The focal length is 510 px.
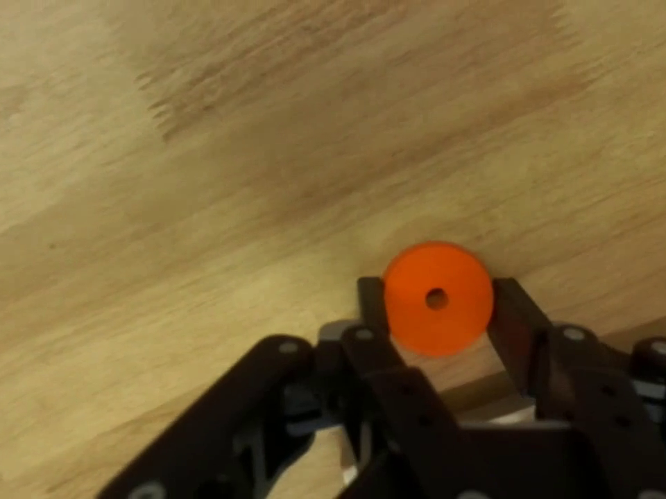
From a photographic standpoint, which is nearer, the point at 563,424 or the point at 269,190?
the point at 563,424

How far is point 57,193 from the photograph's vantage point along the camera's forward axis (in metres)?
0.170

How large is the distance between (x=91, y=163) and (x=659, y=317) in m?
0.196

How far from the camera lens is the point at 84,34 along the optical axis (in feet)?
0.539

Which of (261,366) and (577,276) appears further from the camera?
(577,276)

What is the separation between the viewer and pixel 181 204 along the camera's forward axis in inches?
6.67

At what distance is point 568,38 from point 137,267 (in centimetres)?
15.8

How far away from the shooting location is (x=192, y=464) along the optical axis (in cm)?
8.4

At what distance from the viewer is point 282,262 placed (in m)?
0.171

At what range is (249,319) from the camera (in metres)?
0.173

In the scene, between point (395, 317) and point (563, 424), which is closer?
point (563, 424)

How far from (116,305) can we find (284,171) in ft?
0.239

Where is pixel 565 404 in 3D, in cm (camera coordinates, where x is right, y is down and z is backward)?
(4.6, 3.1, -10.0)

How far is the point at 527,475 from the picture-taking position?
0.273 ft

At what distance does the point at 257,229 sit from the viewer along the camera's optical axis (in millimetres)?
170

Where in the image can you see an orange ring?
(425, 329)

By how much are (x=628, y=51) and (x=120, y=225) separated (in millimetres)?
173

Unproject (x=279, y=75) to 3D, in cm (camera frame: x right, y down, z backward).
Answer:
(-1.7, -5.6, -16.4)
